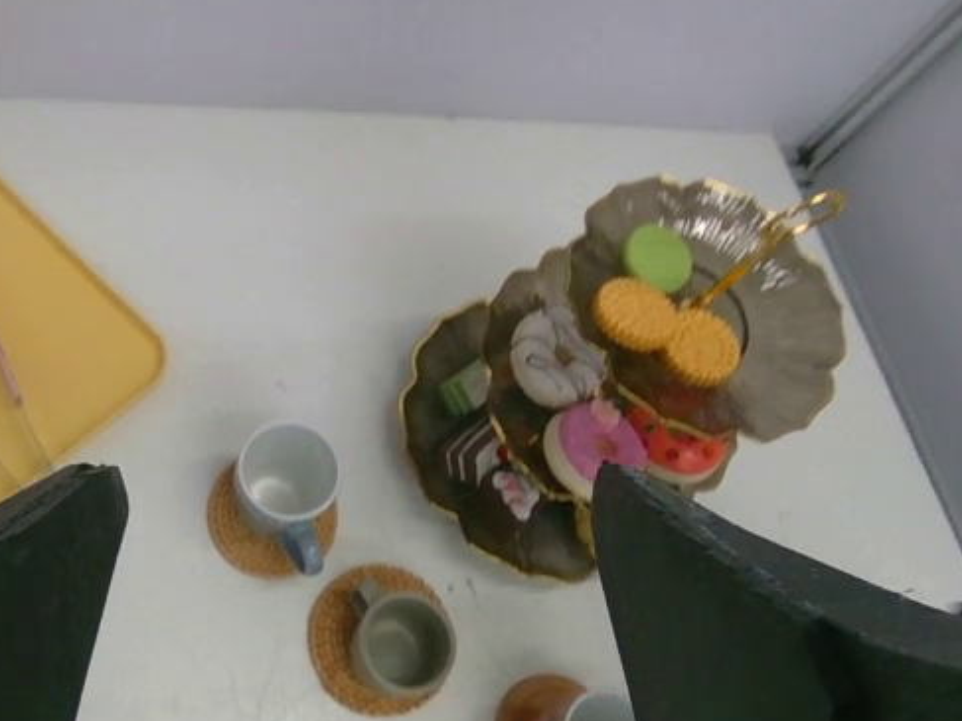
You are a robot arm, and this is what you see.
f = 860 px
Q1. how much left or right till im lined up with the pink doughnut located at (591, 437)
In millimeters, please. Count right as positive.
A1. +150

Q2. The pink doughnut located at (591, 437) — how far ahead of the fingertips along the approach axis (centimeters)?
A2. 24.8

